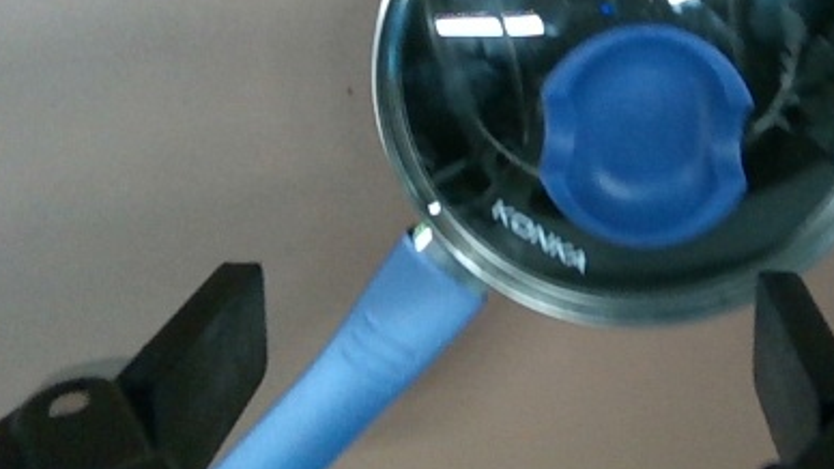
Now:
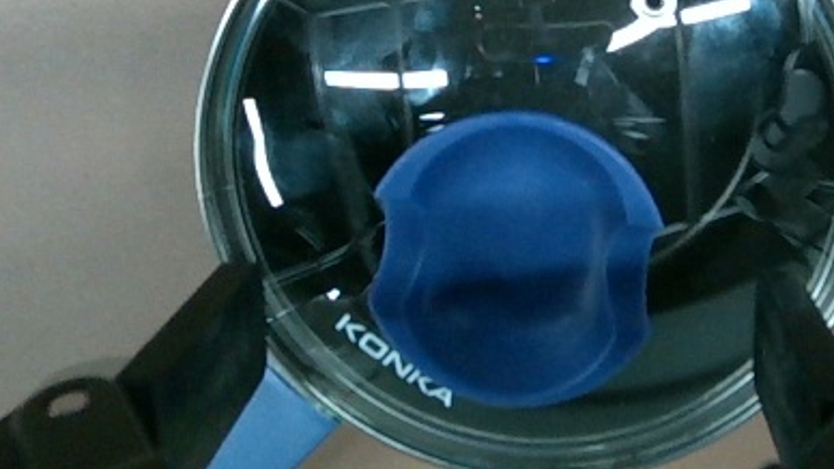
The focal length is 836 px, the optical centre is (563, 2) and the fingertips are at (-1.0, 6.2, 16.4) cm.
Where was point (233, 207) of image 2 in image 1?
[402, 130]
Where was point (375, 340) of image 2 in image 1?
[523, 220]
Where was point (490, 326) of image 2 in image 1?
[628, 187]
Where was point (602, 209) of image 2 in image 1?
[707, 91]
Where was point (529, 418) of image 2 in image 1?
[642, 280]
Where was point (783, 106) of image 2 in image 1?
[825, 20]
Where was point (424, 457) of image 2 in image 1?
[560, 311]
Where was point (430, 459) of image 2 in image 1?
[565, 311]
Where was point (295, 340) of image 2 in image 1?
[455, 229]
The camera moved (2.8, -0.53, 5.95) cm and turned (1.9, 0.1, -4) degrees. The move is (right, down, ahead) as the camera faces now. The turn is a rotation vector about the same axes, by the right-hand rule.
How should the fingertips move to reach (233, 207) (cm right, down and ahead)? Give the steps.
In image 1: (402, 130)
Lens distortion: small
Corrected for the turn = (402, 130) rotated by (-1.9, -0.1, 4) degrees = (390, 147)
Disparity in x = 390 - 233 = 157 px
Pixels from centre = 390 - 563 = -173 px
Depth = (focal length × move right - pixels from centre × move ahead) / disparity = (836 × 2.8 - (-173) × 5.95) / 157 = (2340.8 - (-1029.35)) / 157 = 3370.15 / 157 = 21.5 cm
Right of the camera = (x - centre x) × depth / focal length = (233 - 563) × 21.5 / 836 = -8.5 cm
Down from the camera = (y - centre y) × depth / focal length = (207 - 2) × 21.5 / 836 = 5.3 cm
From the fingertips = (right, down, depth) - fingertips = (-8.5, 5.3, 21.5) - (-1.0, 6.2, 16.4) = (-7.5, -0.9, 5.1) cm
Would the fingertips close on that exact spot? no
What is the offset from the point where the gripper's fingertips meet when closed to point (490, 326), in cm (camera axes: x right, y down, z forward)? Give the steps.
In image 1: (628, 187)
Lens distortion: small
Corrected for the turn = (628, 187) rotated by (-1.9, -0.1, 4) degrees = (613, 220)
Disparity in x = 613 - 490 = 123 px
Pixels from centre = 613 - 563 = 50 px
Depth = (focal length × move right - pixels from centre × move ahead) / disparity = (836 × 2.8 - 50 × 5.95) / 123 = (2340.8 - 297.5) / 123 = 2043.3 / 123 = 16.6 cm
Right of the camera = (x - centre x) × depth / focal length = (490 - 563) × 16.6 / 836 = -1.4 cm
Down from the camera = (y - centre y) × depth / focal length = (326 - 2) × 16.6 / 836 = 6.4 cm
From the fingertips = (right, down, depth) - fingertips = (-1.4, 6.4, 16.6) - (-1.0, 6.2, 16.4) = (-0.4, 0.2, 0.2) cm
Would the fingertips close on that exact spot? yes
